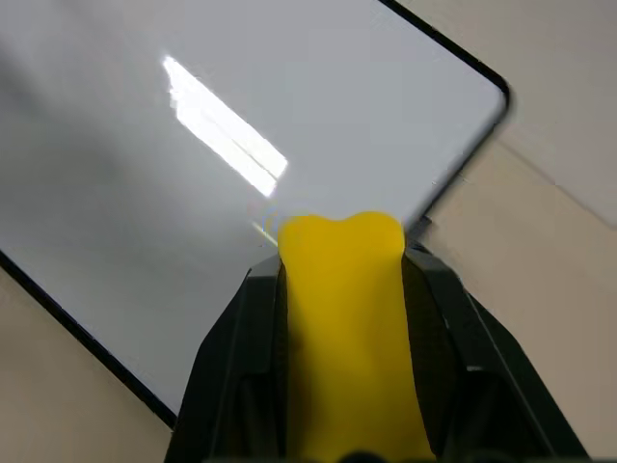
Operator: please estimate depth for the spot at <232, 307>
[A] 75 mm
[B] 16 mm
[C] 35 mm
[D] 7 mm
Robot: [A]
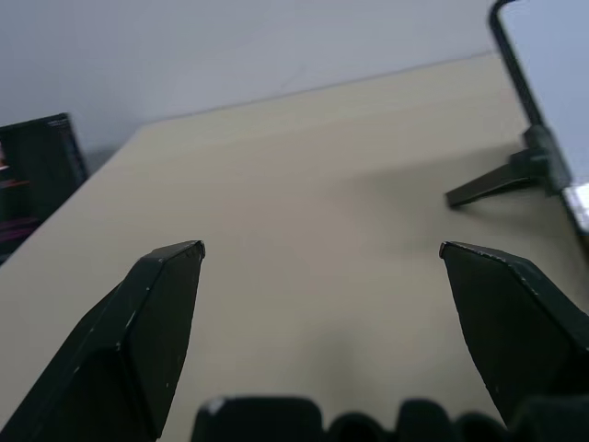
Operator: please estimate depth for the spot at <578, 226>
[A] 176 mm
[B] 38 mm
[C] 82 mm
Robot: [A]
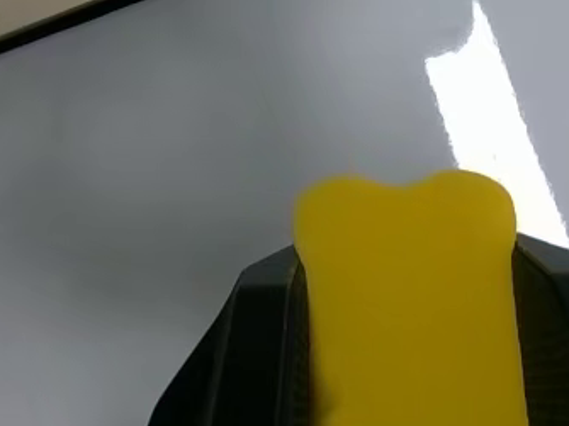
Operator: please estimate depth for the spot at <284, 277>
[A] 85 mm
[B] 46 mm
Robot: [A]
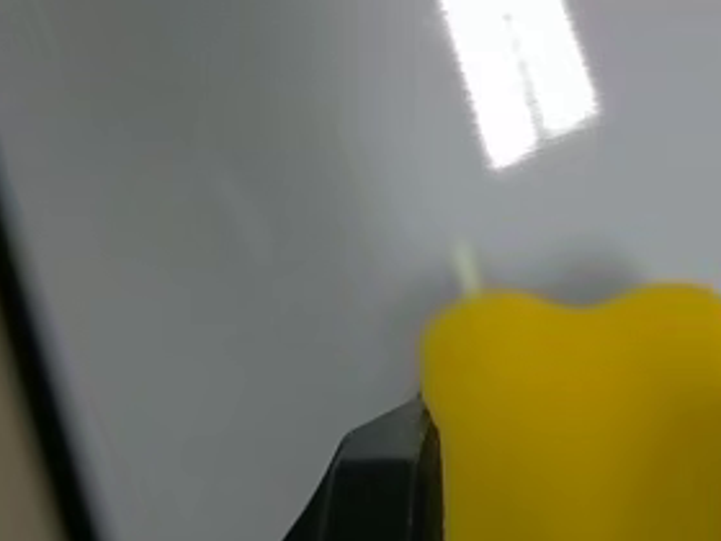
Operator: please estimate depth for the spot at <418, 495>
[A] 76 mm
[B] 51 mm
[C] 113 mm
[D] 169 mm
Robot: [A]
